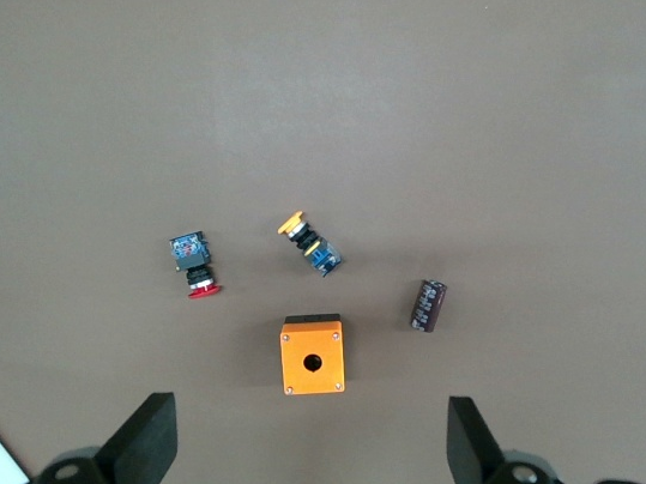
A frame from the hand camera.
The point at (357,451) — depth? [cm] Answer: roughly 63.2 cm
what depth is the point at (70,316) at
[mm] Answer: roughly 608 mm
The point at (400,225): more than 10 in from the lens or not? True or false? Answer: true
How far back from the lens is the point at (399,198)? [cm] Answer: roughly 57.3 cm
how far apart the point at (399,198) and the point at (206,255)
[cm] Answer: roughly 24.8 cm
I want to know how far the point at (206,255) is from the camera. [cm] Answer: roughly 57.5 cm
